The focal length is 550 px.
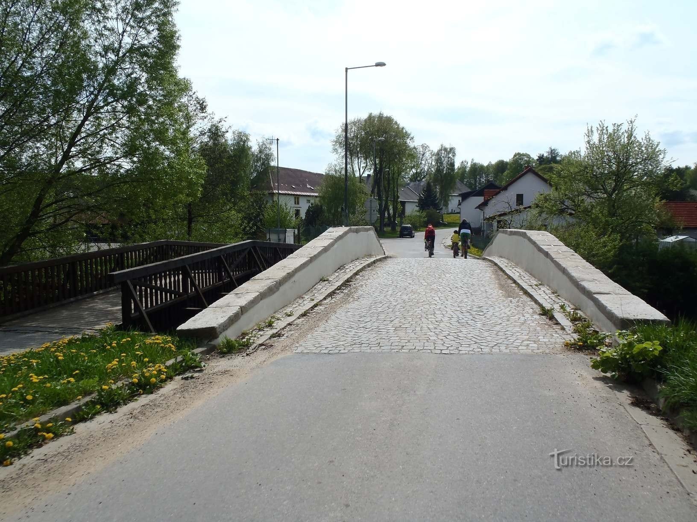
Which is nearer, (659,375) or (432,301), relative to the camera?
(659,375)

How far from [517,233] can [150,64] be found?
33.1 ft

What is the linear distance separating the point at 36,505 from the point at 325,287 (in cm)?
778

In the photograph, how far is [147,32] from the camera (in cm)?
1334

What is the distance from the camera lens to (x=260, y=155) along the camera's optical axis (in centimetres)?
7238

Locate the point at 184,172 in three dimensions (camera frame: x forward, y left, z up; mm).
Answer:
(13922, 4133, 2241)

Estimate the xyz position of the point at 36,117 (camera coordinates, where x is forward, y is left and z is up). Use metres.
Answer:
(11.27, 6.36, 2.92)

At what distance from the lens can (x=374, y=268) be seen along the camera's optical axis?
46.2 ft

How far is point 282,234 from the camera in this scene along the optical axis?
30.9 metres

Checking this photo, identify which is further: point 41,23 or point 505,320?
point 41,23

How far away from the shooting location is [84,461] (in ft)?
12.8

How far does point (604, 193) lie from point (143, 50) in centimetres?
2662

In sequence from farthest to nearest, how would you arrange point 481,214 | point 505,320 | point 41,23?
point 481,214 → point 41,23 → point 505,320

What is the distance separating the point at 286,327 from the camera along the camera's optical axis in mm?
8008

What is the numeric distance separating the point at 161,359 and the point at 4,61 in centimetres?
844

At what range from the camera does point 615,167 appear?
102 feet

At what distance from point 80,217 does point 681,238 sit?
92.5 ft

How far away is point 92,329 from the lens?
8.22m

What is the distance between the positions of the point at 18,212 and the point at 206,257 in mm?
4614

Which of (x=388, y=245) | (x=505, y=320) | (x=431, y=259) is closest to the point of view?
(x=505, y=320)

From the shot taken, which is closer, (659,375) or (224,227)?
(659,375)

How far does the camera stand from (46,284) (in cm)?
1017

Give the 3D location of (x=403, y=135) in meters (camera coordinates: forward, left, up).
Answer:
(66.38, -6.64, 15.04)
